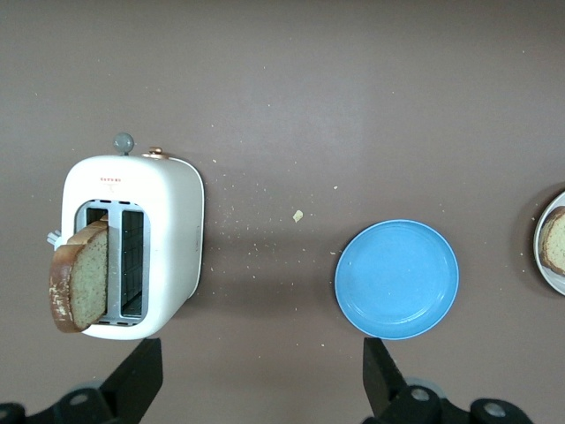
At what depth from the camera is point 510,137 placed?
21.06 inches

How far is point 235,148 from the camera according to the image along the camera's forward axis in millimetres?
538

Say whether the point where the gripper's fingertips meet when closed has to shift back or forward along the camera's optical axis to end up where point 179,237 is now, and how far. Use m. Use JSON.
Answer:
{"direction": "forward", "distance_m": 0.262}

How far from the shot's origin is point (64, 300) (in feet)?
1.074

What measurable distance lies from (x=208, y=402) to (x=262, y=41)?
603mm

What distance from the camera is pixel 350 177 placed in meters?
0.544

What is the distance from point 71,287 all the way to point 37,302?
326mm

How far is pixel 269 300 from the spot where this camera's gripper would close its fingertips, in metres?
0.413

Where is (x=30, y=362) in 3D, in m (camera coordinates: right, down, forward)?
(-0.438, 0.252, 0.584)

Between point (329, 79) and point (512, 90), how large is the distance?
0.285 meters

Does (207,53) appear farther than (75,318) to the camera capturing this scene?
Yes

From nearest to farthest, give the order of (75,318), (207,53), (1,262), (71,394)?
(71,394) → (75,318) → (207,53) → (1,262)

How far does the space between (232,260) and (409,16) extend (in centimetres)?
46.6

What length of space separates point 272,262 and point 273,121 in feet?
0.740

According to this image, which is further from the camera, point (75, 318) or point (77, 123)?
point (77, 123)

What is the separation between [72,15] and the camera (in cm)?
51.2

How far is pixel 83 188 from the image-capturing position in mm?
382

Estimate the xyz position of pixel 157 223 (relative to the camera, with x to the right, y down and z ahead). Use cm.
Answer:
(-14.6, 0.8, 39.0)

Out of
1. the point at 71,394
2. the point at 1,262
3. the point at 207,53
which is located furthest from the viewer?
the point at 1,262

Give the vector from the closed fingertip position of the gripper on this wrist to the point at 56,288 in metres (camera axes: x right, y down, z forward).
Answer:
(-0.209, 0.007, 0.160)

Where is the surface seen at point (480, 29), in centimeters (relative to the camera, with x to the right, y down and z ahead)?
(29.6, -28.3, 51.4)

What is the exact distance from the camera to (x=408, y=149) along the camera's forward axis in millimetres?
538

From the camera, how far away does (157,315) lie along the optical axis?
40.5 cm

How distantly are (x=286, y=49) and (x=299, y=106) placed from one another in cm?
8.8

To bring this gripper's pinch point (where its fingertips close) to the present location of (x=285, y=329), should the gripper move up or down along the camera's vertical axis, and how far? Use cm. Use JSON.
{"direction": "down", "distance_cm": 12.9}

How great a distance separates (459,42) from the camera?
20.36 inches
